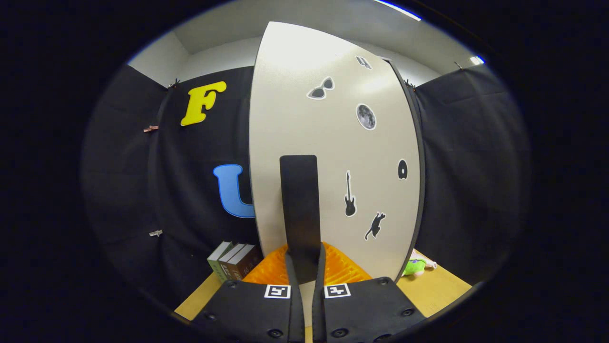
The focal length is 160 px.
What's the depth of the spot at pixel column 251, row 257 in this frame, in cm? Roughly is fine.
44 cm
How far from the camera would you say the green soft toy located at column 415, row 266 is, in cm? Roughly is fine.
37 cm
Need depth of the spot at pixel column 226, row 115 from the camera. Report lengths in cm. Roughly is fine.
61 cm
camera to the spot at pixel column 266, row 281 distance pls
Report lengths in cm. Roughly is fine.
8 cm
